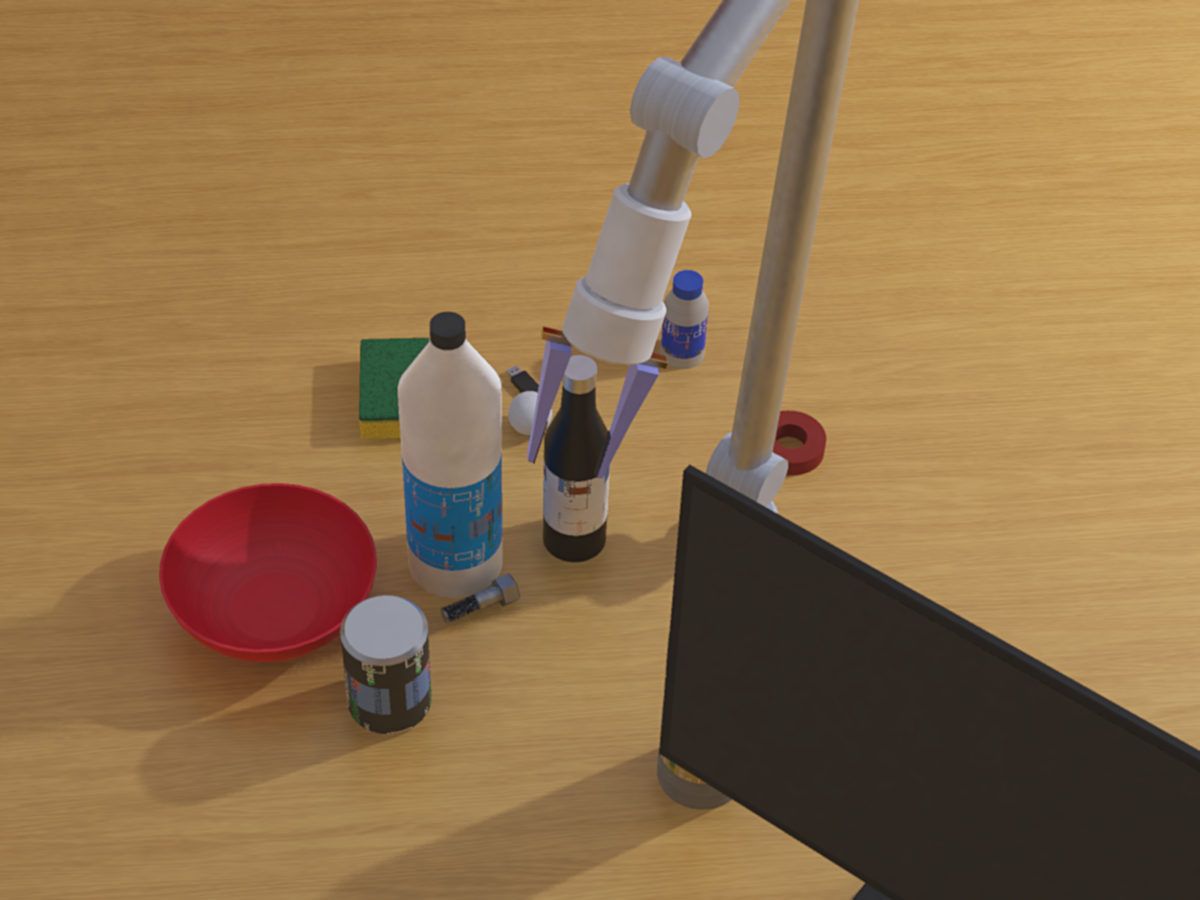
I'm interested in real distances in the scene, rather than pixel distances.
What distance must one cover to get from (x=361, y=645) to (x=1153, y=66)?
1.27 m

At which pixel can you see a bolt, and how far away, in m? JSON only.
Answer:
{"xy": [483, 599], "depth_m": 1.977}

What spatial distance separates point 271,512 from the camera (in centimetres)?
201.5

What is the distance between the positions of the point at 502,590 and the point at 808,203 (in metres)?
0.47

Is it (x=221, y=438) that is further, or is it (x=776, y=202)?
(x=221, y=438)

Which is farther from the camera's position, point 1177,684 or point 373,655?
point 1177,684

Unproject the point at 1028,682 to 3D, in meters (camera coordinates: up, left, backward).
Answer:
(-0.149, -0.275, -1.399)

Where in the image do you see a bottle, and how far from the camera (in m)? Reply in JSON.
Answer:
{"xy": [685, 321], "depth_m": 2.152}

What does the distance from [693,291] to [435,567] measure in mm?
390

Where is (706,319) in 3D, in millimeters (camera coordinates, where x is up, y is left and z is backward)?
(130, -106, -2169)

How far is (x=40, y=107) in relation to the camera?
2.45 meters

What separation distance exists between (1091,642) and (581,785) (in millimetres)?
492

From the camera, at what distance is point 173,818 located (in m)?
1.84

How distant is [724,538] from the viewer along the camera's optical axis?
1.51 metres

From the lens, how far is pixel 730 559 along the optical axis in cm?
151.9

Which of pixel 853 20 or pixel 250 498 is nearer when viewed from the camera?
pixel 853 20

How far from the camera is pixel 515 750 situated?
189.2 centimetres

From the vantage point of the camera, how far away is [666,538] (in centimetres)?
205.5

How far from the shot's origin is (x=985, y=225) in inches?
92.90
